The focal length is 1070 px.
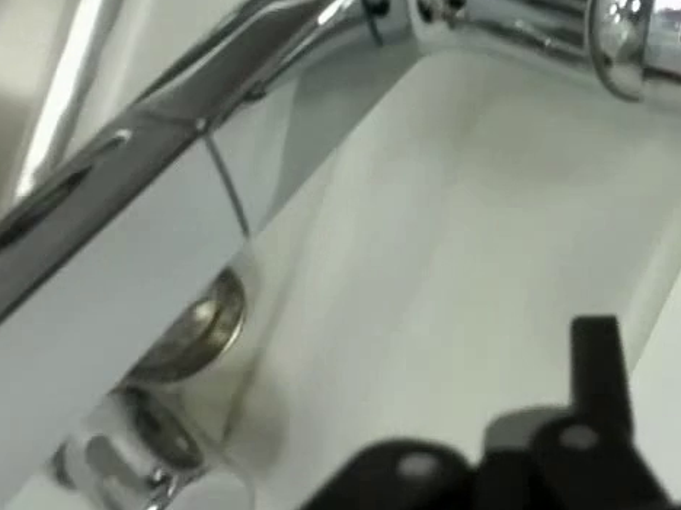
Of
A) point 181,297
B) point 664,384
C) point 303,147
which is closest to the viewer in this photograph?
point 181,297

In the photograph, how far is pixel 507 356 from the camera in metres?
0.357

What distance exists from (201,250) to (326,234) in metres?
0.176

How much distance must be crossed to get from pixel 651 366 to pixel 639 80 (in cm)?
10.5

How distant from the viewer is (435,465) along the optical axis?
0.385 ft

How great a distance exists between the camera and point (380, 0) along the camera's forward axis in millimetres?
288

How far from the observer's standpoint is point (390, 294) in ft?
1.314

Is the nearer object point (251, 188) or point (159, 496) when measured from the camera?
point (251, 188)

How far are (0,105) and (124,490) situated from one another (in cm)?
15.1

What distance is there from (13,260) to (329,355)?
216 millimetres

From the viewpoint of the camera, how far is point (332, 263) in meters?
0.416

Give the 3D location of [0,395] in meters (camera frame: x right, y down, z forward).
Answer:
(-0.061, 0.026, 0.213)

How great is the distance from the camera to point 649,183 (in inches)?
12.70

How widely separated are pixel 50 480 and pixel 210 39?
0.672ft

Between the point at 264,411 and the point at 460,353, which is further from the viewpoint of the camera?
the point at 264,411

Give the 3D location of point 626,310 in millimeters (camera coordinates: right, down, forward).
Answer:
(88, 17, 323)

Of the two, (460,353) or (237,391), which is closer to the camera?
(460,353)

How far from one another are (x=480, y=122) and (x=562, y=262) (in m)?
0.062

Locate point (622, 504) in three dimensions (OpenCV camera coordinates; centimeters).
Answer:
(2.9, 2.6, 10.8)

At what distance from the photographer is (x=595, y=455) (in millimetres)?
119

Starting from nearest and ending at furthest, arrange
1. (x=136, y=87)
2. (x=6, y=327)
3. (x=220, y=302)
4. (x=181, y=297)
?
(x=6, y=327), (x=181, y=297), (x=136, y=87), (x=220, y=302)

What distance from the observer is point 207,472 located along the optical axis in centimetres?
37.0

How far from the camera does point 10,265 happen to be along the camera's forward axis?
216mm
